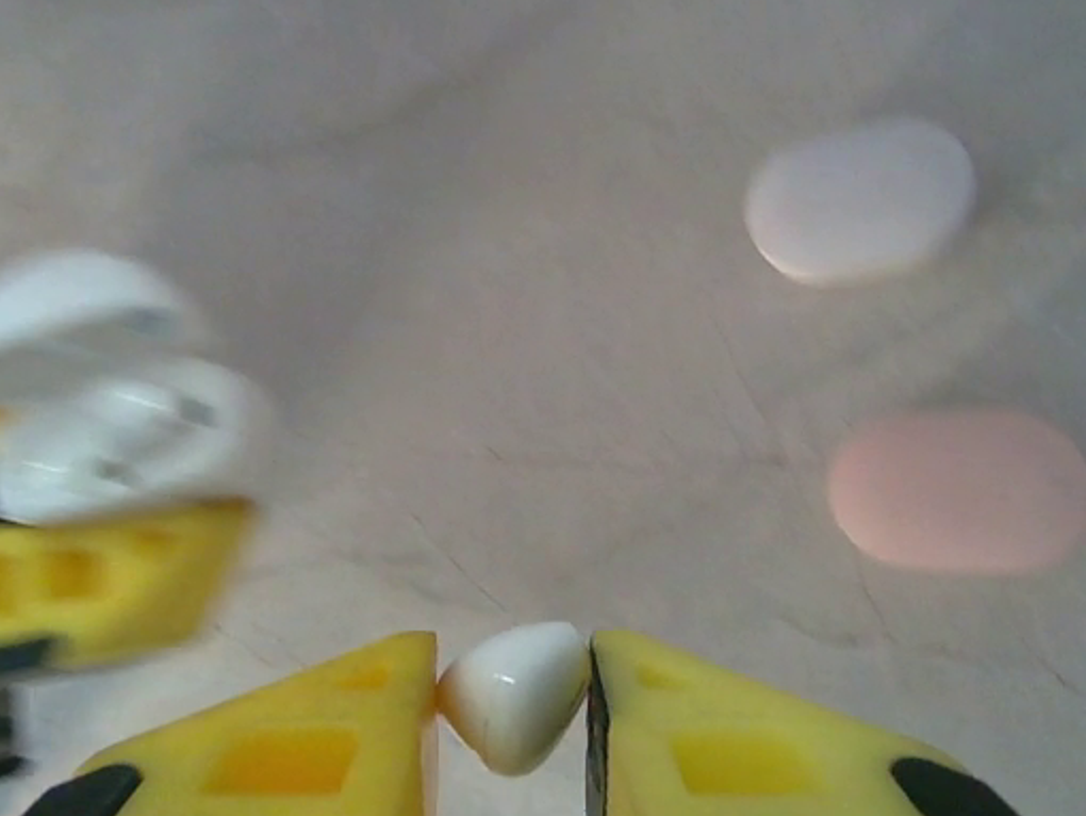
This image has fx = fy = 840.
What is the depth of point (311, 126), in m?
0.371
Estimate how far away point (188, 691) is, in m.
0.351
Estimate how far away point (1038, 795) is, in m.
0.209
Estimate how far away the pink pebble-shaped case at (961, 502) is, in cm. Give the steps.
Real span: about 4.1 cm
Edge pixels: (961, 410), (961, 574)
Apparent span = 574 - 410 = 164 px
Depth = focal length * real span / apparent span = 840 * 4.1 / 164 = 21.0 cm
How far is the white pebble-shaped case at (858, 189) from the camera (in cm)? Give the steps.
Real span: about 4.2 cm
Edge pixels: (843, 132), (881, 278)
Apparent span = sqrt((881 - 843)^2 + (278 - 132)^2) = 151 px
Depth = focal length * real span / apparent span = 840 * 4.2 / 151 = 23.4 cm
